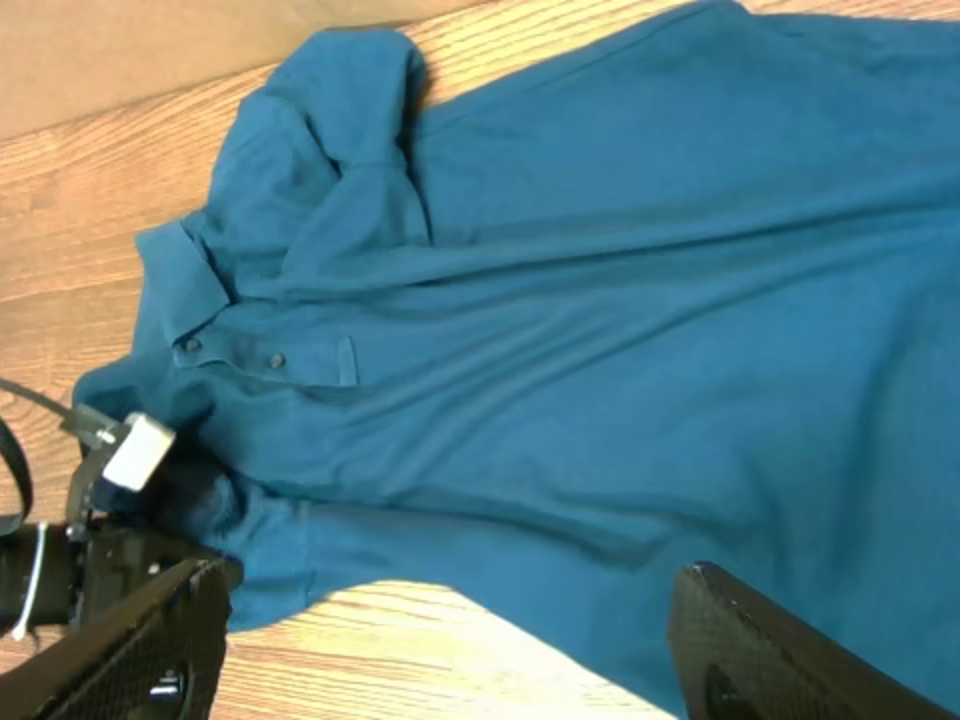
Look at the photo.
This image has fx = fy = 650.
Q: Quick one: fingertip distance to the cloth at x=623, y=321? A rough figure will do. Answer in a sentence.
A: From the end effector fingertips to the cloth at x=623, y=321 it is 32 cm.
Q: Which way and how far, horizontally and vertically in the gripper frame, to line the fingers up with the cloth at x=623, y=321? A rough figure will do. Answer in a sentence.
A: The alignment correction needed for the cloth at x=623, y=321 in the tool frame is 10 cm right and 7 cm down.
